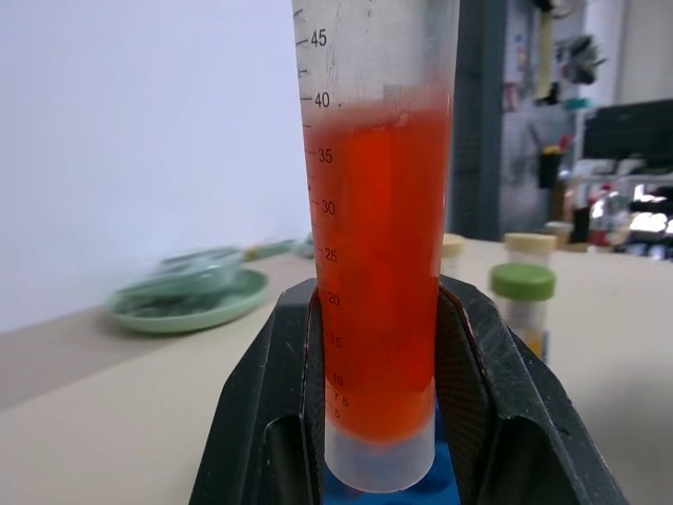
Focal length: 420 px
### In this picture, how far from the camera is the tube located at <382, 273>, in millimetres? Just the number.
78

### What's the as-the-crow-flies distance from the surface at <339, 363> to the tube located at <382, 273>, in millimetres? Just the number.
24

### What's the distance from my viewpoint to the surface at <332, 268>, in millimetres? Just the number.
83

### What's the z-distance of the surface at <282, 369> from the camera, in millimetres? Just the number.
66

### Where along the depth axis is the surface at <407, 363>, counting from the camera, in millimetres? Just the number.
85

### Tell me how far into the scene the surface at <339, 363> sits, measured from the camera. Give it in millimetres. Just the number.
90

